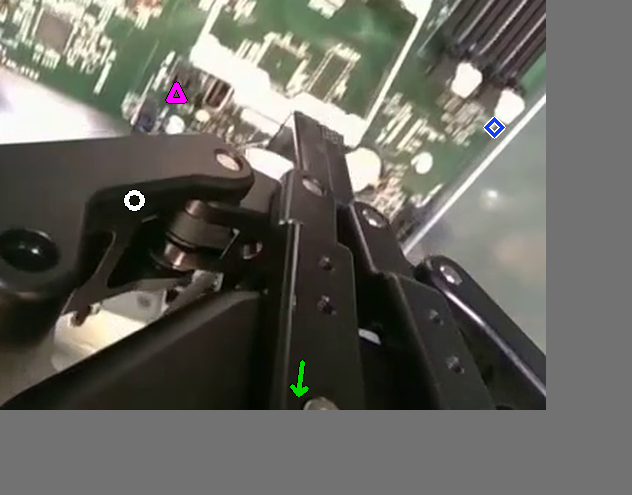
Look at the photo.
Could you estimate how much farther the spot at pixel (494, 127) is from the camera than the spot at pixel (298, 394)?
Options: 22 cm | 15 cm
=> 15 cm
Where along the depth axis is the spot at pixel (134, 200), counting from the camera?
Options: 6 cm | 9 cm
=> 9 cm
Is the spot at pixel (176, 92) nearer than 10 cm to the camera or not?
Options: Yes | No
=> No
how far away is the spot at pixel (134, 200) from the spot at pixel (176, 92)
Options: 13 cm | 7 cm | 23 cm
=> 13 cm
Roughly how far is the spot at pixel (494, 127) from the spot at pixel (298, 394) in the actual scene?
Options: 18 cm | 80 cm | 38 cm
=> 18 cm
